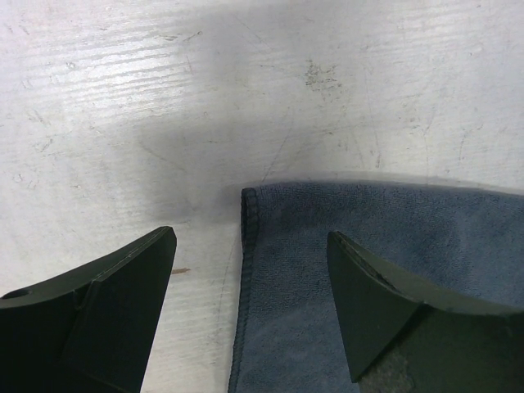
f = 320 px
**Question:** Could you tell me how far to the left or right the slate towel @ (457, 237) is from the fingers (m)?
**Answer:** 0.127 right

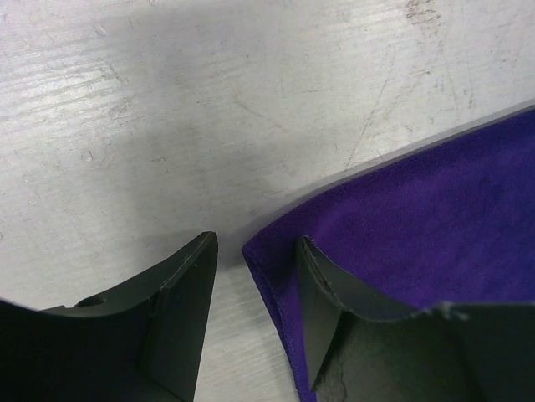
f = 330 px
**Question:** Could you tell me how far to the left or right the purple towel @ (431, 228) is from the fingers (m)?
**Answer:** 0.098 right

